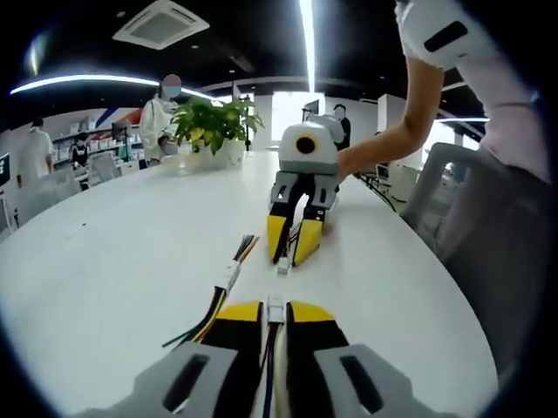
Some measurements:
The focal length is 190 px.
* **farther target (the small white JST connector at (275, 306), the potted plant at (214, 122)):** the potted plant
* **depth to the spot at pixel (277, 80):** 427.1cm
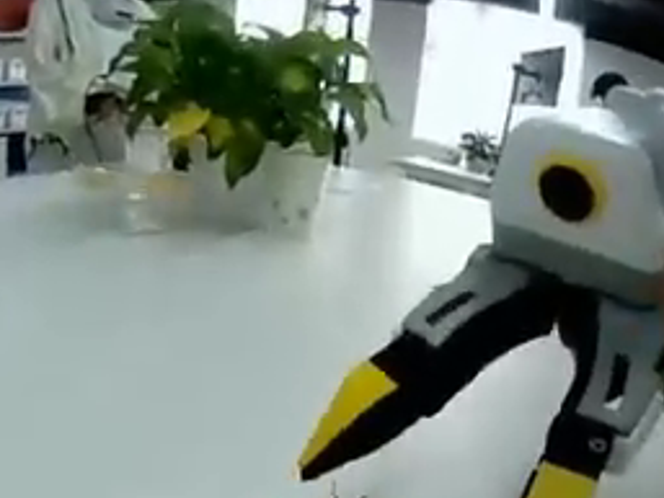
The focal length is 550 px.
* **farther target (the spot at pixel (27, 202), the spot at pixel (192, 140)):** the spot at pixel (27, 202)
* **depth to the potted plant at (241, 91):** 69.0cm
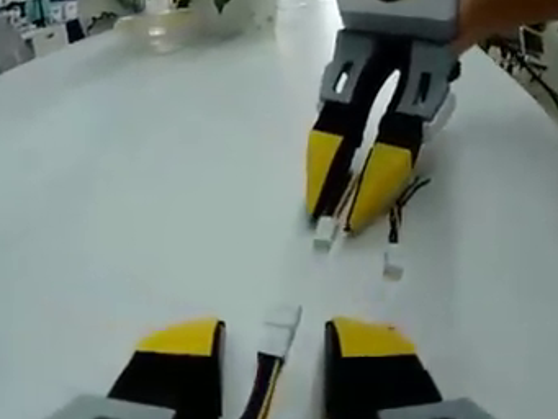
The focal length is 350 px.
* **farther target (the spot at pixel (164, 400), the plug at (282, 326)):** the plug at (282, 326)
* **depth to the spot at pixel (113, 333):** 13.5cm
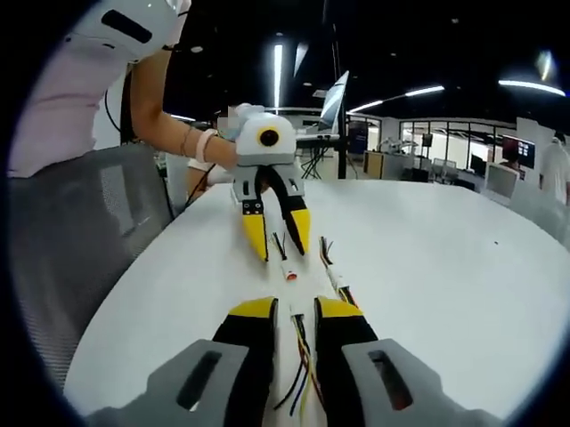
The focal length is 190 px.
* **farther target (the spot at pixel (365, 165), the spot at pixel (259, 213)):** the spot at pixel (365, 165)
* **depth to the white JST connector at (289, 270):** 18.3cm
